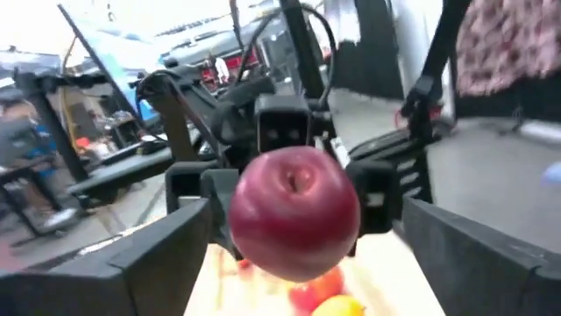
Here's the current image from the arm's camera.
Which is closer: the surface at column 37, row 230, the apple at pixel column 293, row 216? Use a full sentence.
Answer: Of the apple at pixel column 293, row 216 and the surface at column 37, row 230, the one nearer the lens is the apple at pixel column 293, row 216.
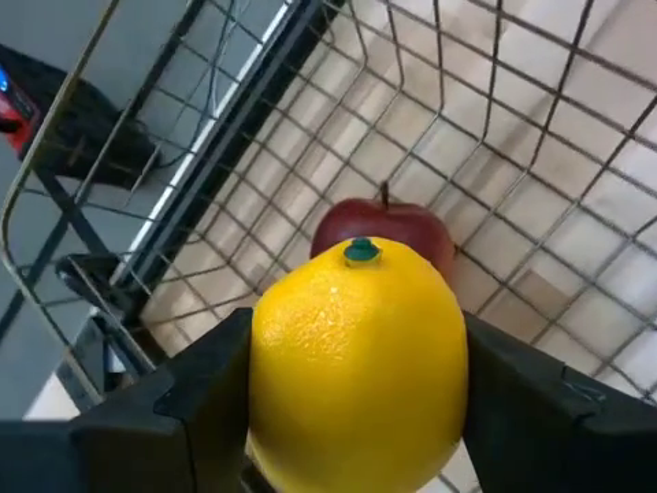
Which is closer: the surface at column 409, row 217, the yellow lemon at pixel column 357, row 359? Use a full sentence.
Answer: Of the yellow lemon at pixel column 357, row 359 and the surface at column 409, row 217, the one nearer the lens is the yellow lemon at pixel column 357, row 359.
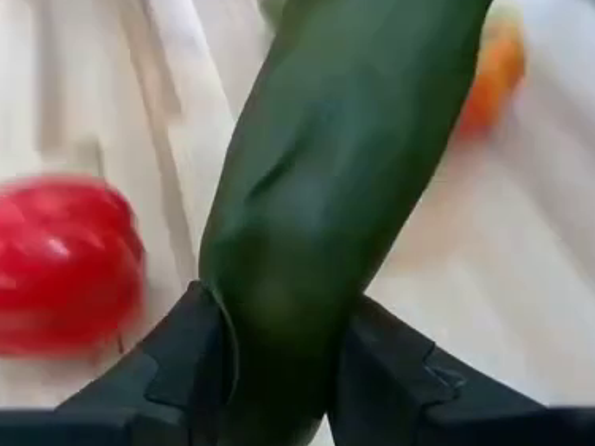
Which is closer: the green cucumber at pixel column 346, row 178, the surface at column 556, row 213? Use a full sentence.
Answer: Of the surface at column 556, row 213 and the green cucumber at pixel column 346, row 178, the one nearer the lens is the green cucumber at pixel column 346, row 178.
